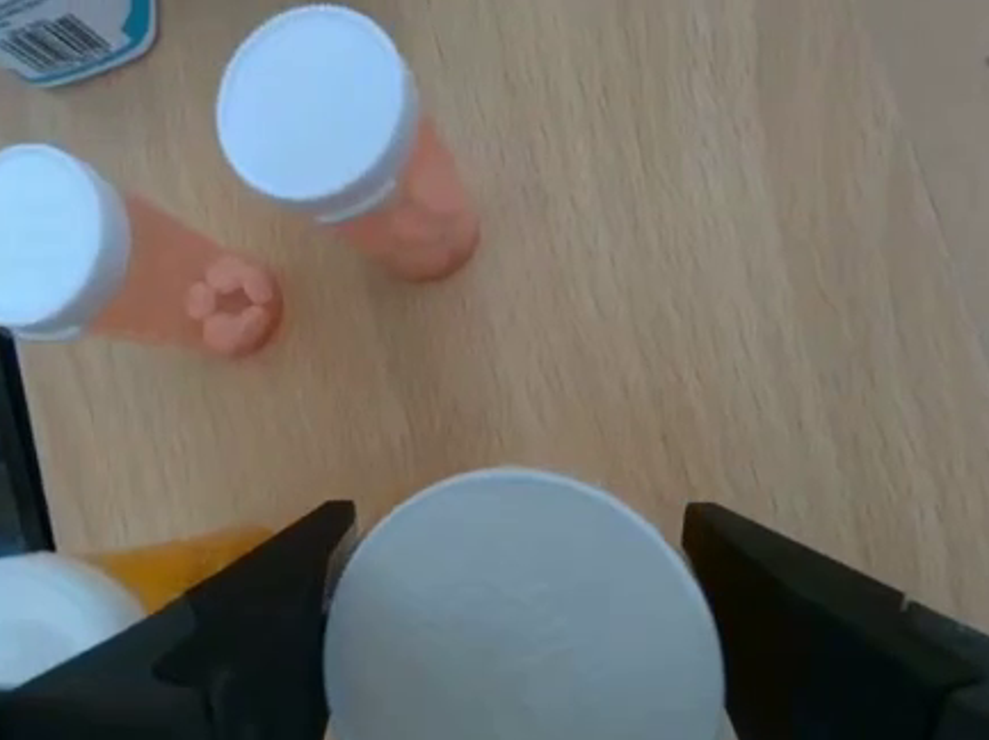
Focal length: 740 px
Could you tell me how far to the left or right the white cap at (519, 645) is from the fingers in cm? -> 0.4 cm to the left
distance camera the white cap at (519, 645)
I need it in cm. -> around 8.3 cm
